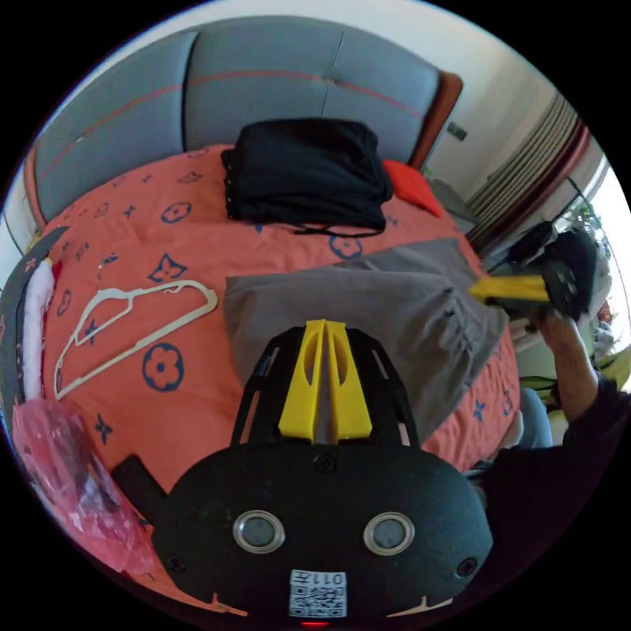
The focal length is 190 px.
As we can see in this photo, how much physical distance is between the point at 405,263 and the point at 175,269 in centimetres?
42.3

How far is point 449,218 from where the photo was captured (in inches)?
22.88

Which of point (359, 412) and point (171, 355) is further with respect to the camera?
point (171, 355)

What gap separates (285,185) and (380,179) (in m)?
0.24

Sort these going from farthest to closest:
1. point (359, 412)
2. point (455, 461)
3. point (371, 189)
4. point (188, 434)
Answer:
point (371, 189), point (455, 461), point (188, 434), point (359, 412)

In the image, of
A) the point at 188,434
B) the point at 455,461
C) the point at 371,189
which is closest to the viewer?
the point at 188,434

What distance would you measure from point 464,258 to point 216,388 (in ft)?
2.34

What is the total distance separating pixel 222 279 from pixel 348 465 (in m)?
0.29

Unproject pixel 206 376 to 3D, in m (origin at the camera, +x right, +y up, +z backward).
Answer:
(-0.144, -0.070, -0.207)

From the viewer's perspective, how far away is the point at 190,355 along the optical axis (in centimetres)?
21.0

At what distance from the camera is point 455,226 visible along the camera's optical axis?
57.0cm

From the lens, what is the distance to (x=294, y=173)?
0.935ft

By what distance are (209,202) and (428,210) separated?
26.99 inches

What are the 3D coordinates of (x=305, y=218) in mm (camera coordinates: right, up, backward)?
(-25, 206, -338)

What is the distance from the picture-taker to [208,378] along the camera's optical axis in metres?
0.21

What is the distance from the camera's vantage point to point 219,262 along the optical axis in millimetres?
270

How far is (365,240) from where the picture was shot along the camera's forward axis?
0.38 m

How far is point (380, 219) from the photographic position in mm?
384

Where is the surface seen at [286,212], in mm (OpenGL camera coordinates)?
(-61, 209, -318)

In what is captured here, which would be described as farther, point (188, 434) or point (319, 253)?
point (319, 253)

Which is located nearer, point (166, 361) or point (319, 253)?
point (166, 361)

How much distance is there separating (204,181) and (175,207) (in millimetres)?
112

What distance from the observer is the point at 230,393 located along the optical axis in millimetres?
209
